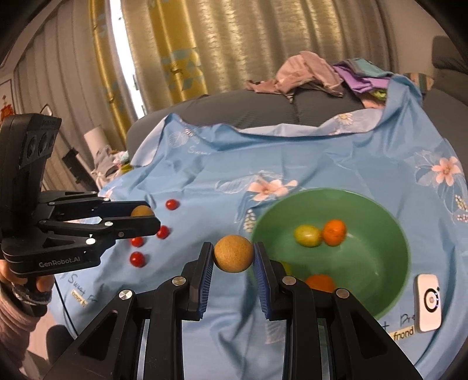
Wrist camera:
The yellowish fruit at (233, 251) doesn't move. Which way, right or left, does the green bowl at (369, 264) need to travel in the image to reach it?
left
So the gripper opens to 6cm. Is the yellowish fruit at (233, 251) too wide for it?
no
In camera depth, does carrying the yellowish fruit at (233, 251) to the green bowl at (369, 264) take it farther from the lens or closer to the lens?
farther
